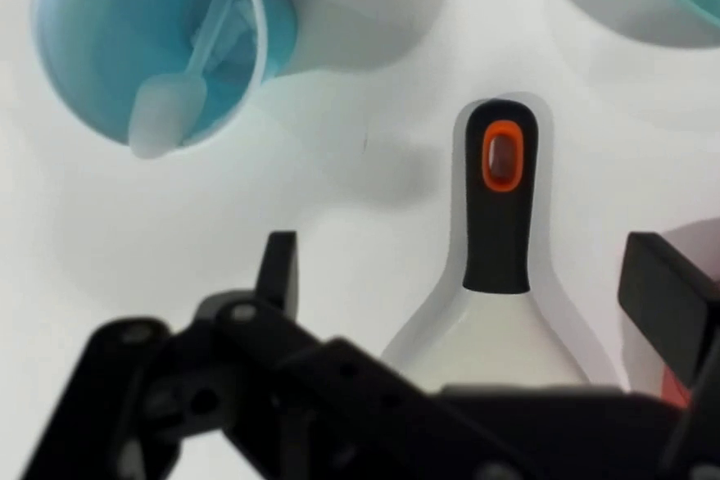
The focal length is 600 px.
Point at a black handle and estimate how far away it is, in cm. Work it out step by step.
Position in the image: (501, 179)
Edge pixels: (492, 292), (504, 100)
Size in the image = sqrt((504 - 492)^2 + (292 - 100)^2) = 192 px
True size ≈ 10.8 cm
Distance = focal length * true size / size in the image = 600 * 10.8 / 192 = 33.8 cm
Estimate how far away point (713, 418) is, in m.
0.08
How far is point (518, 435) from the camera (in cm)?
8.7
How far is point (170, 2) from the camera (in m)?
0.32
